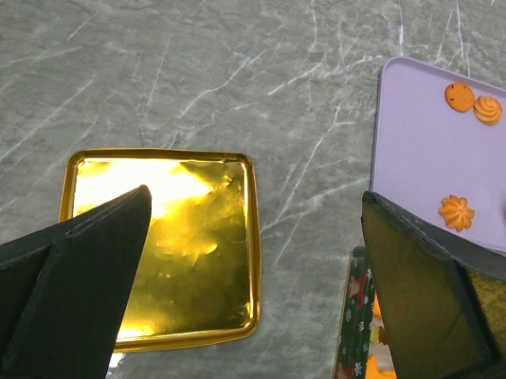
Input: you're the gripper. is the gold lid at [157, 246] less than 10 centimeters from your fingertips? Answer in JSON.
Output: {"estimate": false}
